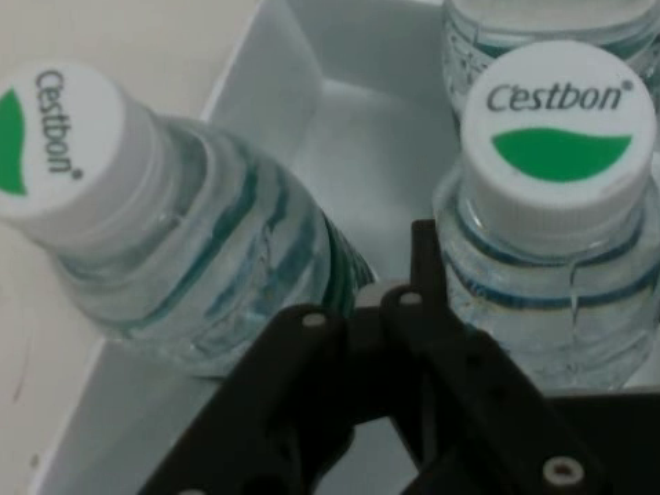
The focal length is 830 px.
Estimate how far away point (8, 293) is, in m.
0.35
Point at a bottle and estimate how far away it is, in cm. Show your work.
Location: (179, 236)
Opposite edges: (72, 298), (233, 137)
Size in the image = sqrt((233 - 72)^2 + (298 - 137)^2) = 228 px
Real size: about 4.9 cm
Depth = focal length * real size / size in the image = 830 * 4.9 / 228 = 17.8 cm
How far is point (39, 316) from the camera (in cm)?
34.1
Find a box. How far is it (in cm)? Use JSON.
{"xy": [330, 82], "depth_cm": 35.7}
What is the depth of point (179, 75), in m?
0.38
